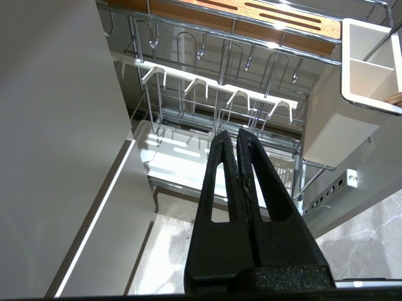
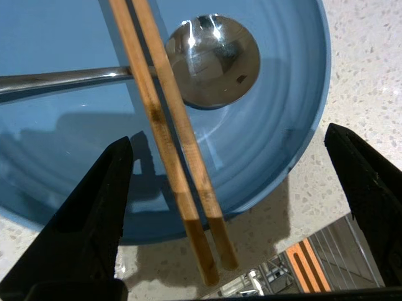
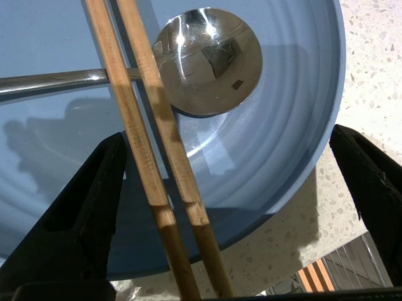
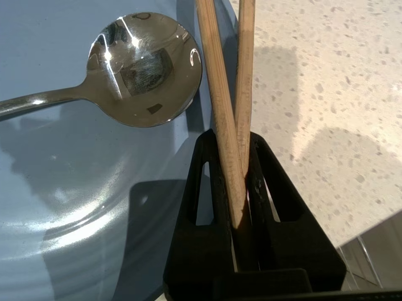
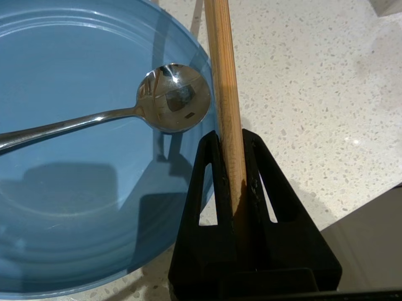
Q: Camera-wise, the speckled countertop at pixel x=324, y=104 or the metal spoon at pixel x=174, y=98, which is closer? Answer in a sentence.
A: Between the speckled countertop at pixel x=324, y=104 and the metal spoon at pixel x=174, y=98, the one that comes first in depth is the metal spoon.
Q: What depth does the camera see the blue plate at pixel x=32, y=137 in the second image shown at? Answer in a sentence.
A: The blue plate at pixel x=32, y=137 in the second image shown is at a depth of 0.145 m.
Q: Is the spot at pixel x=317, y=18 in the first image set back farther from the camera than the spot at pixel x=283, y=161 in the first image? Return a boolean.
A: False
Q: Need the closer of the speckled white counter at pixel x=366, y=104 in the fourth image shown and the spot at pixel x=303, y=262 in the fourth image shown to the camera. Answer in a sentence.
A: In the depth comparison of the speckled white counter at pixel x=366, y=104 in the fourth image shown and the spot at pixel x=303, y=262 in the fourth image shown, the closer one is the spot at pixel x=303, y=262 in the fourth image shown.
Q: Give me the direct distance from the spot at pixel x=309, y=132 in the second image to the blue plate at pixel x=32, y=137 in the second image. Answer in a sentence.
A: The straight-line distance between the spot at pixel x=309, y=132 in the second image and the blue plate at pixel x=32, y=137 in the second image is 0.144 m.
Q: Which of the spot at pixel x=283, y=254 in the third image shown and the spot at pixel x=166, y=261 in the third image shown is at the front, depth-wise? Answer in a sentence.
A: Between the spot at pixel x=283, y=254 in the third image shown and the spot at pixel x=166, y=261 in the third image shown, the one closer to the camera is the spot at pixel x=166, y=261 in the third image shown.
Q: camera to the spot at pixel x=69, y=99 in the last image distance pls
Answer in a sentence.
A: The distance between the lens and the spot at pixel x=69, y=99 in the last image is 0.197 m.
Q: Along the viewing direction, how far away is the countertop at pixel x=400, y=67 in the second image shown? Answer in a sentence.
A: The depth of the countertop at pixel x=400, y=67 in the second image shown is 0.177 m.
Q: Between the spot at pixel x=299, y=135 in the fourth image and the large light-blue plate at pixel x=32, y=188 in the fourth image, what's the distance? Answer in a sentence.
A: A string stretched from the spot at pixel x=299, y=135 in the fourth image to the large light-blue plate at pixel x=32, y=188 in the fourth image would measure 0.150 m.
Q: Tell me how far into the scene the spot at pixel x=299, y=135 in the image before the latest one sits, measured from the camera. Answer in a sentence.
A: The spot at pixel x=299, y=135 in the image before the latest one is at a depth of 0.150 m.
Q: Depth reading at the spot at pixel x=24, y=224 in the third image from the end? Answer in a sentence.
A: The spot at pixel x=24, y=224 in the third image from the end has a depth from the camera of 0.118 m.
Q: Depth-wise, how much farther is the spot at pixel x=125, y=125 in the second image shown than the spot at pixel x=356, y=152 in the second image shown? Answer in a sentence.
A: Behind the spot at pixel x=356, y=152 in the second image shown, at a greater camera distance, sits the spot at pixel x=125, y=125 in the second image shown, by 0.054 m.
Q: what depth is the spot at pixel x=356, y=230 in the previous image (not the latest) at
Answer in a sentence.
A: From where the picture was taken, the spot at pixel x=356, y=230 in the previous image (not the latest) is about 0.144 m away.
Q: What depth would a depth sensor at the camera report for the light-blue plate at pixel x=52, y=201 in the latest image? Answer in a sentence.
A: In camera coordinates, the light-blue plate at pixel x=52, y=201 in the latest image has a depth of 0.178 m.
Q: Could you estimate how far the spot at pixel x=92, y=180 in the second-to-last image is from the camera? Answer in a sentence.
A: The distance from the camera to the spot at pixel x=92, y=180 in the second-to-last image is 0.152 m.
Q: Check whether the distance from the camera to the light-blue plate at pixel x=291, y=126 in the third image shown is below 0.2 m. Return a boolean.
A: True
